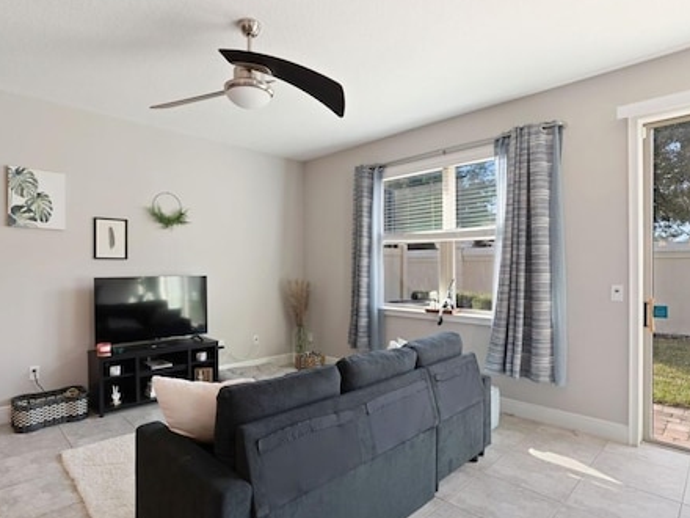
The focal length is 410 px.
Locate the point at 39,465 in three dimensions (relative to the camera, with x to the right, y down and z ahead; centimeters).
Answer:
(-201, 135, 256)

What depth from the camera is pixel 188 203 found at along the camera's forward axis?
4.46m

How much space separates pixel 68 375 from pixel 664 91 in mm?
5267

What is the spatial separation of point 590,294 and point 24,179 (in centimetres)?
472

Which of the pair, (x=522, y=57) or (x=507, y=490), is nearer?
(x=507, y=490)

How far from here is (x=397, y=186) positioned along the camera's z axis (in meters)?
4.75

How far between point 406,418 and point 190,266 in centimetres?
321

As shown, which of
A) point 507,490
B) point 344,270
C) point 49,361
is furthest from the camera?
point 344,270

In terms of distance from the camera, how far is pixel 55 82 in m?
3.13

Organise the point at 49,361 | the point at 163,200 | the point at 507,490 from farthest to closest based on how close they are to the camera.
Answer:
the point at 163,200 > the point at 49,361 > the point at 507,490

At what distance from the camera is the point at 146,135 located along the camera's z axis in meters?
4.11

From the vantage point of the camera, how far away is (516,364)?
344 centimetres

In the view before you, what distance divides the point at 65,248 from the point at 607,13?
14.5 feet

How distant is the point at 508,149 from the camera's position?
11.9 feet

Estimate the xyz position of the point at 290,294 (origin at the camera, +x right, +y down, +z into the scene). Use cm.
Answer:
(-74, 47, 542)

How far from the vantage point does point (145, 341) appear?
382 cm

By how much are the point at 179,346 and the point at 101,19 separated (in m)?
2.74

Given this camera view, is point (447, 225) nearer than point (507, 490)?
No

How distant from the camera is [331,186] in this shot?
5324 mm

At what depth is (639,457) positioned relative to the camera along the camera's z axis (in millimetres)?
2911

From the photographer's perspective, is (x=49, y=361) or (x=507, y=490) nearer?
(x=507, y=490)

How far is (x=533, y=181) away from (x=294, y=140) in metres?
2.57

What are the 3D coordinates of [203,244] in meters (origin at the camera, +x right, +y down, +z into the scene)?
(-1.64, -0.17, 4.59)
